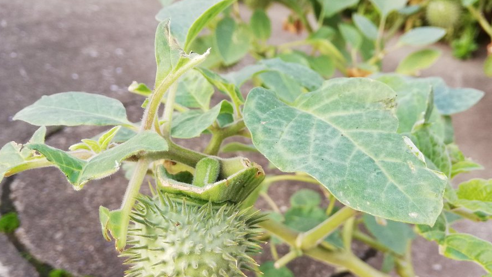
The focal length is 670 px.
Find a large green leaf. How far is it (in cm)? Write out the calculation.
Pixel: (347, 147)
Edge pixels: (250, 94), (440, 199)
Apparent span = sqrt((440 - 250)^2 + (199 - 94)^2) = 217 px
Actual span: about 8.0 cm
Distance from the camera = focal length * actual span / apparent span = 670 * 8.0 / 217 = 24.7 cm
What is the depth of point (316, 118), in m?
0.267
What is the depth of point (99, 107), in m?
0.293
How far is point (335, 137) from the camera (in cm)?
25.4
